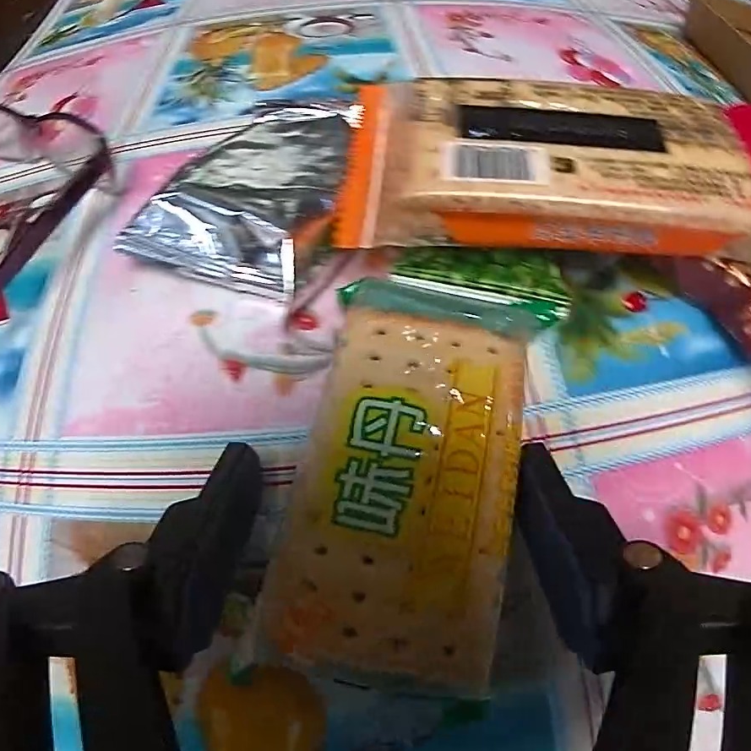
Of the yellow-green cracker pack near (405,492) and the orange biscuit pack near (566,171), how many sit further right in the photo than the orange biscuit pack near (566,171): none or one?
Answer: none
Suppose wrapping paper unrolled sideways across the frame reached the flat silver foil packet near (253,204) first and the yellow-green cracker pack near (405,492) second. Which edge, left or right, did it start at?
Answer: left
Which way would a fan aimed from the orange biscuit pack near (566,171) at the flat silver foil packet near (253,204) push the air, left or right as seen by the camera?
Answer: left
